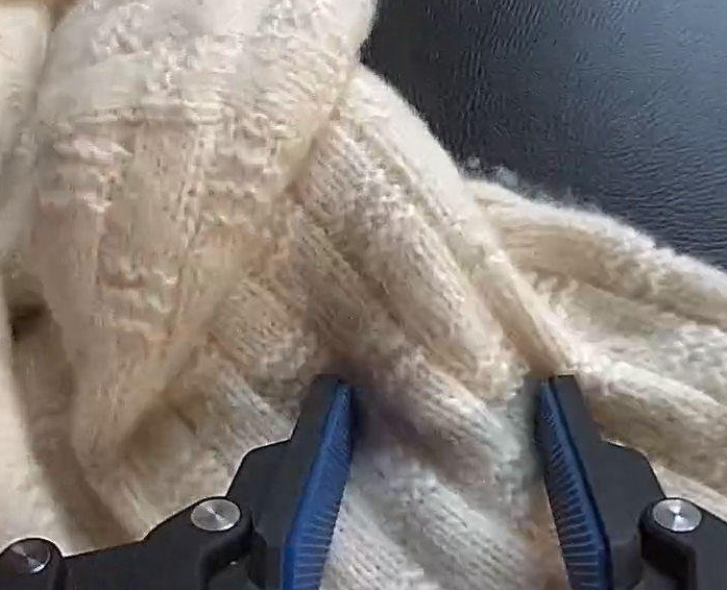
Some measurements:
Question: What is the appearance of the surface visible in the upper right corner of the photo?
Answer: It is a dark, slightly glossy surface with a leather-like texture.

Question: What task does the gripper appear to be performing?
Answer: Grasping or handling a soft item

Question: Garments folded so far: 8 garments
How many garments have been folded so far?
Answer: 8 garments

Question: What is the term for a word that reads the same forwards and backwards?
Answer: A palindrome

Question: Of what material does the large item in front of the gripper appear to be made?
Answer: Knitted yarn, possibly wool

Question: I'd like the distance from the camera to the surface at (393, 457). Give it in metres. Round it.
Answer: 0.12 metres

